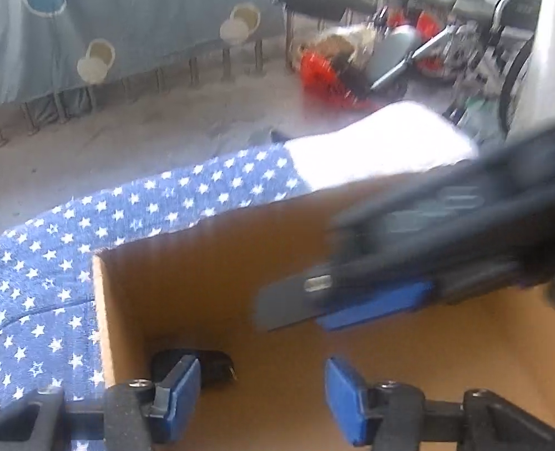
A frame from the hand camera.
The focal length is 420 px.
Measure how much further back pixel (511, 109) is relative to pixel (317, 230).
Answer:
~35.7 inches.
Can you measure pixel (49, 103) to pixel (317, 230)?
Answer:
~60.9 inches.
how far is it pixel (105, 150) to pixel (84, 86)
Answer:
~11.2 inches.
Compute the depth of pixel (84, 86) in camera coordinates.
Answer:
~54.1 inches.
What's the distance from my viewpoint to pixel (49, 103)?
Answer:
~56.1 inches.
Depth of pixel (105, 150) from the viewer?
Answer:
~53.3 inches.
